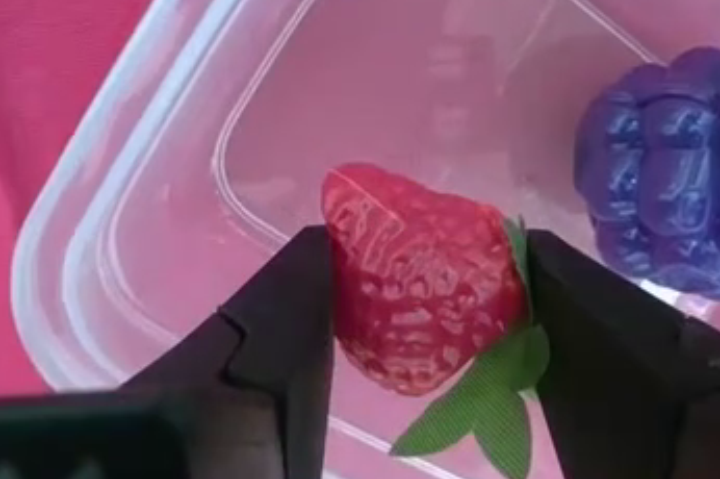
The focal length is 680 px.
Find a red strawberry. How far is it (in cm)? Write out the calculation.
Position in the image: (427, 286)
Opposite edges: (416, 184), (438, 387)
Apparent size = √((438 − 416)² + (387 − 184)²) = 204 px
True size ≈ 3.0 cm
Distance from the camera = focal length × true size ÷ apparent size = 680 × 3.0 ÷ 204 = 10.0 cm
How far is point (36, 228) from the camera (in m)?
0.091
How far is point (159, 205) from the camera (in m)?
0.136
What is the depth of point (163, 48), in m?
0.088
